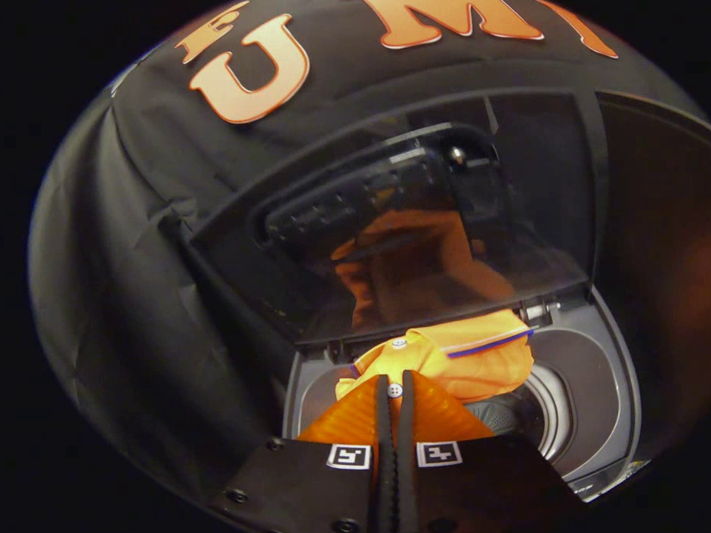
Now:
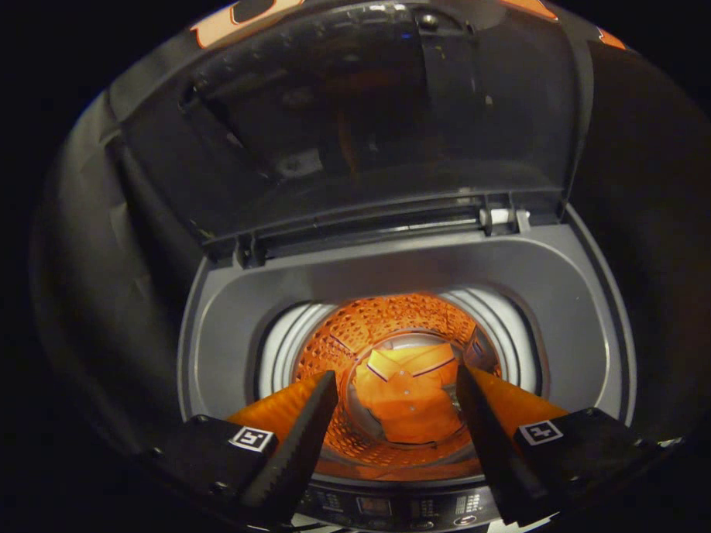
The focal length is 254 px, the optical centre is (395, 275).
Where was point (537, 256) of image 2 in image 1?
[567, 339]
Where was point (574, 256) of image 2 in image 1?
[597, 334]
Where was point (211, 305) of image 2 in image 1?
[309, 390]
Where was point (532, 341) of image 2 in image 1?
[569, 399]
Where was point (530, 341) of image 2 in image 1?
[568, 399]
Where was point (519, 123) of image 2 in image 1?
[544, 235]
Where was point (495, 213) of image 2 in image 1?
[530, 310]
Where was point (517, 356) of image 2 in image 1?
[558, 412]
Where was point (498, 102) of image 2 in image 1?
[525, 222]
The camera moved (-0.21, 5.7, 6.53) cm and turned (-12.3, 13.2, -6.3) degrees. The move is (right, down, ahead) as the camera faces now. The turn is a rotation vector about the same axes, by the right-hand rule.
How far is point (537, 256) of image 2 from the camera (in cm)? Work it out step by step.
In image 1: (567, 339)
Lens distortion: too large to triangulate
Estimated depth ≈ 18.3 cm
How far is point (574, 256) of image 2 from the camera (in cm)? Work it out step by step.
In image 1: (597, 334)
Lens distortion: too large to triangulate
Estimated depth ≈ 16.5 cm
